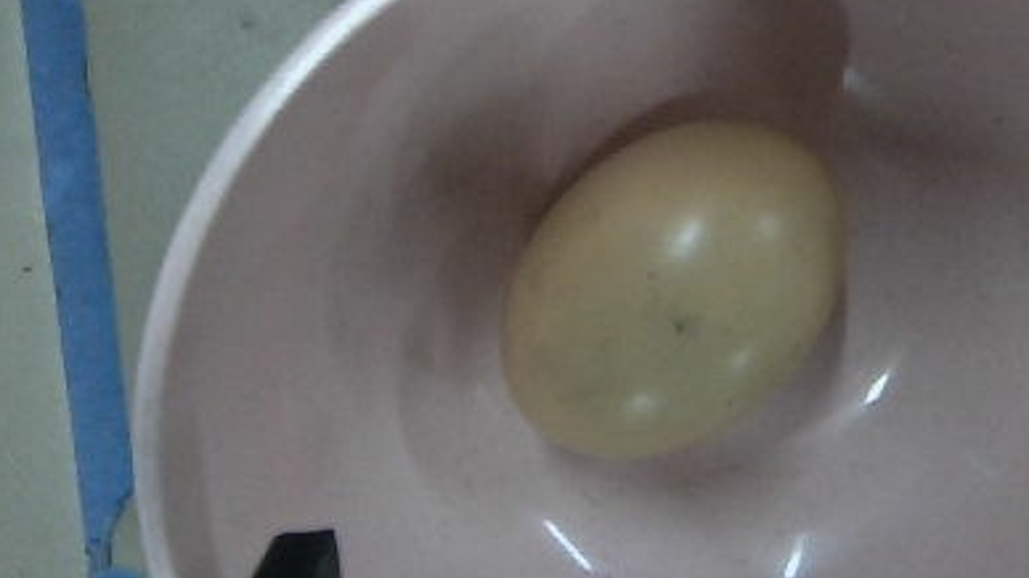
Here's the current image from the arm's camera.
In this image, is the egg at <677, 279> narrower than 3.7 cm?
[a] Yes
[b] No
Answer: b
